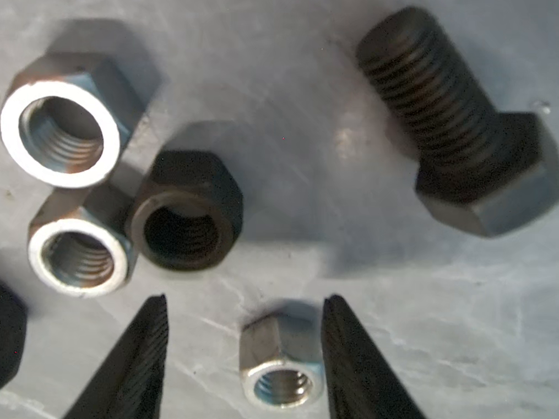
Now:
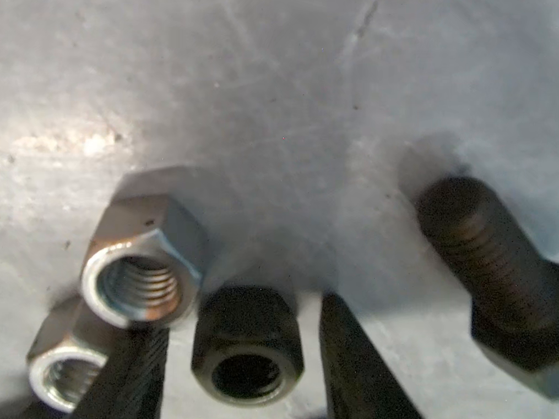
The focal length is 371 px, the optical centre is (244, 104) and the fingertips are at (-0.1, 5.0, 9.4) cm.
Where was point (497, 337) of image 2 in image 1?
[436, 181]
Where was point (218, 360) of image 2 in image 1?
[148, 211]
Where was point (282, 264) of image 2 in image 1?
[223, 124]
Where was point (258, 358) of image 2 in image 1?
[195, 219]
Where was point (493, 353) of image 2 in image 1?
[432, 201]
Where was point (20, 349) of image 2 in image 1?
out of view
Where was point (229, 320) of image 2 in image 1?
[162, 173]
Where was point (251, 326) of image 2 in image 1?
[183, 177]
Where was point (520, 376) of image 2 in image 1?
[456, 218]
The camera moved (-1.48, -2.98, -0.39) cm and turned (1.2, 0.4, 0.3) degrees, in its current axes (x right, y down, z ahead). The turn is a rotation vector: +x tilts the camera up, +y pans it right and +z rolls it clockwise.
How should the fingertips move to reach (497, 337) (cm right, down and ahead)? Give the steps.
In image 1: (436, 181)
Lens distortion: small
With the camera's turn undone = (436, 181) rotated by (-1.2, -0.4, -0.3) degrees = (434, 188)
Disparity in y = 188 - 337 = -149 px
Pixels from centre = 188 - 104 = 84 px
Depth = (focal length × move down - pixels from centre × move ahead) / disparity = (371 × (-2.98) - 84 × (-0.39)) / (-149) = (-1105.58 - (-32.76)) / (-149) = -1072.82 / (-149) = 7.2 cm
Right of the camera ≈ 5.0 cm
Down from the camera ≈ 4.3 cm
From the fingertips = (right, down, depth) - fingertips = (5.0, 4.3, 7.2) - (-0.1, 5.0, 9.4) = (5.1, -0.7, -2.2) cm
Between the fingers? no
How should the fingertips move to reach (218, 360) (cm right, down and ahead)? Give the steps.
In image 1: (148, 211)
Lens distortion: small
With the camera's turn undone = (148, 211) rotated by (-1.2, -0.4, -0.3) degrees = (145, 220)
Disparity in y = 220 - 360 = -140 px
Pixels from centre = 220 - 104 = 116 px
Depth = (focal length × move down - pixels from centre × move ahead) / disparity = (371 × (-2.98) - 116 × (-0.39)) / (-140) = (-1105.58 - (-45.24)) / (-140) = -1060.34 / (-140) = 7.6 cm
Right of the camera ≈ -0.5 cm
Down from the camera ≈ 4.9 cm
From the fingertips = (right, down, depth) - fingertips = (-0.5, 4.9, 7.6) - (-0.1, 5.0, 9.4) = (-0.4, -0.1, -1.8) cm
Between the fingers? yes
